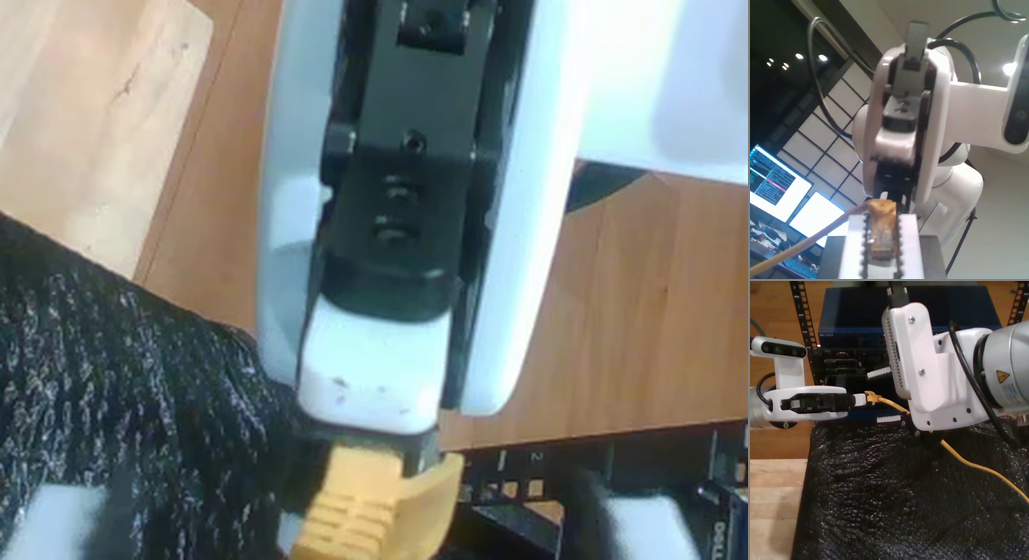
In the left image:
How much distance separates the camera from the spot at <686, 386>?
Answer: Estimated at 2197 mm.
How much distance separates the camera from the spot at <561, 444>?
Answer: Estimated at 643 mm.
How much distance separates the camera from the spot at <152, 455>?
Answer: Estimated at 557 mm.
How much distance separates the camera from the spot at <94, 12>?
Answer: Estimated at 678 mm.
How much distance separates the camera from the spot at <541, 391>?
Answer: Estimated at 1928 mm.
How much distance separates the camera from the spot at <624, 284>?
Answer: Estimated at 2117 mm.
